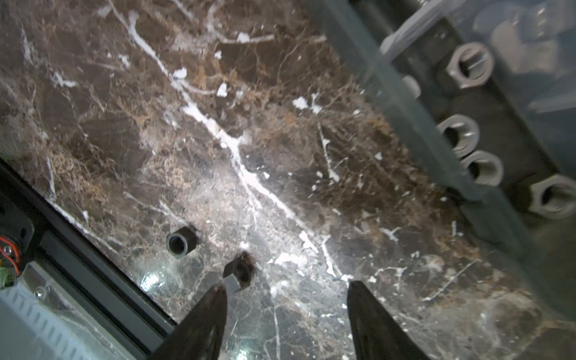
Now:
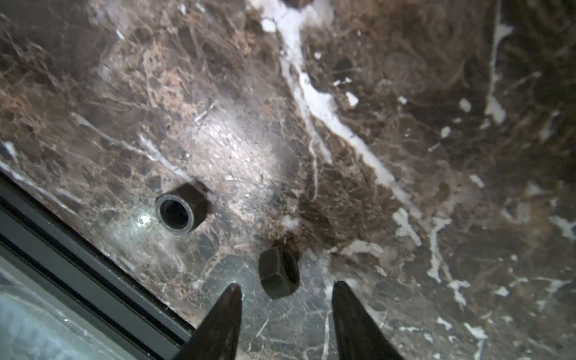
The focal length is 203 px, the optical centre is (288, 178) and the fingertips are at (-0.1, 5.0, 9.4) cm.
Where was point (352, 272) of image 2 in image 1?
[284, 276]
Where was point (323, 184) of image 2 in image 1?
[258, 220]
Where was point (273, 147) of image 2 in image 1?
[230, 202]
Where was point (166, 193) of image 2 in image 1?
[172, 233]
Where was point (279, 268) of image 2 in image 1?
[233, 270]
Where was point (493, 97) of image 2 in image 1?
[331, 169]
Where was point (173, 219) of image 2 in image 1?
[176, 248]
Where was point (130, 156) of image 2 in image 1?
[153, 213]
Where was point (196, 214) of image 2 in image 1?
[189, 244]
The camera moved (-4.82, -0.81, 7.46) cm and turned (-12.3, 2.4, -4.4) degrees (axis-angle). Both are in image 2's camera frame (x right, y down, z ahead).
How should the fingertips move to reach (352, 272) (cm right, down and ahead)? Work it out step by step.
In image 1: (284, 276)
Lens distortion: small
Without the rotation = (284, 276) rotated by (12.3, -2.4, 4.4) degrees = (271, 226)
Shift in x = 271 - 352 = -81 px
Pixels from centre = 271 - 288 = -17 px
Depth = (focal length * move right - pixels from centre * move ahead) / shift = (203 * (-4.82) - (-17) * 7.46) / (-81) = (-978.46 - (-126.82)) / (-81) = -851.64 / (-81) = 10.5 cm
Right of the camera ~ 3.4 cm
Down from the camera ~ 4.6 cm
Offset = (right, down, depth) - fingertips = (3.4, 4.6, 10.5) - (-0.1, 5.0, 9.4) = (3.5, -0.4, 1.1) cm
Would closing now pinch that exact spot? maybe
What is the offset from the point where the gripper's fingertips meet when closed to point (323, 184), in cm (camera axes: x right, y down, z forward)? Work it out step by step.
In image 1: (258, 220)
Lens distortion: small
Without the rotation = (258, 220) rotated by (12.3, -2.4, 4.4) degrees = (248, 173)
Shift in x = 248 - 323 = -75 px
Pixels from centre = 248 - 288 = -40 px
Depth = (focal length * move right - pixels from centre * move ahead) / shift = (203 * (-4.82) - (-40) * 7.46) / (-75) = (-978.46 - (-298.4)) / (-75) = -680.06 / (-75) = 9.1 cm
Right of the camera = (x - centre x) * depth / focal length = (323 - 288) * 9.1 / 203 = 1.6 cm
Down from the camera = (y - centre y) * depth / focal length = (184 - 178) * 9.1 / 203 = 0.3 cm
Offset = (right, down, depth) - fingertips = (1.6, 0.3, 9.1) - (-0.1, 5.0, 9.4) = (1.7, -4.7, -0.3) cm
Would closing now pinch that exact spot? no
